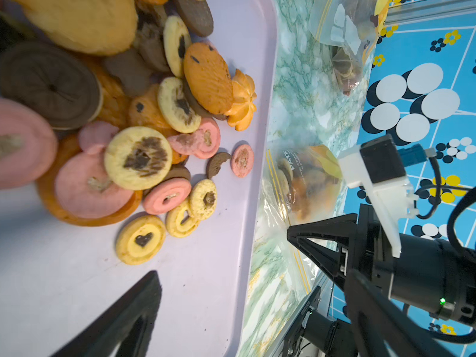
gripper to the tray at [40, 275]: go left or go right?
Left
